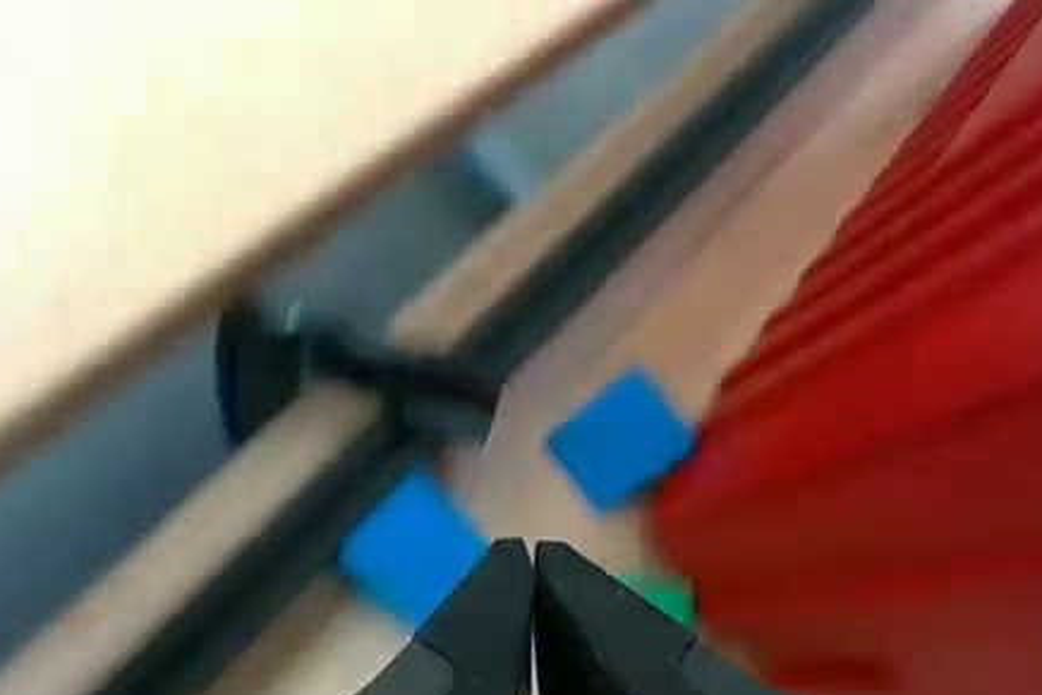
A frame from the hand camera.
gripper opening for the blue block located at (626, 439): 3.9 cm
